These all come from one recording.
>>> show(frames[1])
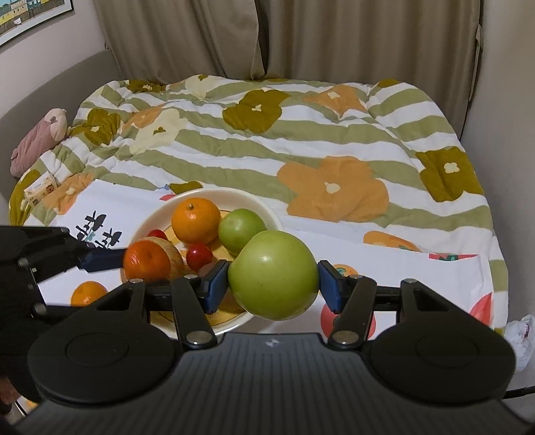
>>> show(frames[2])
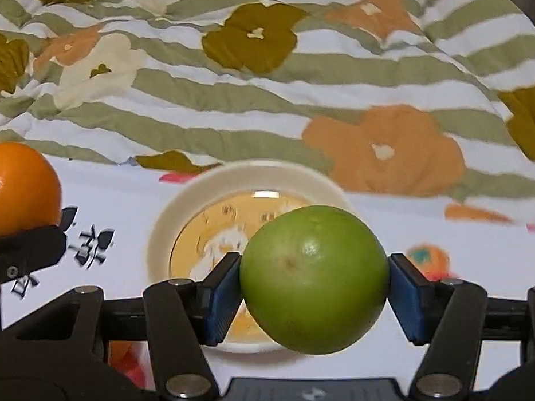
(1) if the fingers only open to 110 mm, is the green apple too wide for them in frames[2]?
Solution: No.
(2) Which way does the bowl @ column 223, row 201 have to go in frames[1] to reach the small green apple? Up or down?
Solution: Down.
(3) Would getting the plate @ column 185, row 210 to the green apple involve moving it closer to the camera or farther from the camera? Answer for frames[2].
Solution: Closer.
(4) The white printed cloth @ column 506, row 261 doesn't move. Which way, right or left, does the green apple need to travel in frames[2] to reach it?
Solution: Right.
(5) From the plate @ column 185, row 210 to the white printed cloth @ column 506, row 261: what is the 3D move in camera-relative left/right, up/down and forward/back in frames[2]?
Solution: Right 315 mm; down 50 mm; back 32 mm.
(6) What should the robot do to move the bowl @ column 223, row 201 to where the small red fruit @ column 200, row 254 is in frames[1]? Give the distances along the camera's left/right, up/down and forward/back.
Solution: Left 14 mm; down 58 mm; back 71 mm.
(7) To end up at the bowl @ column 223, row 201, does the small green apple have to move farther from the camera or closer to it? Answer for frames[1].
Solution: Farther.
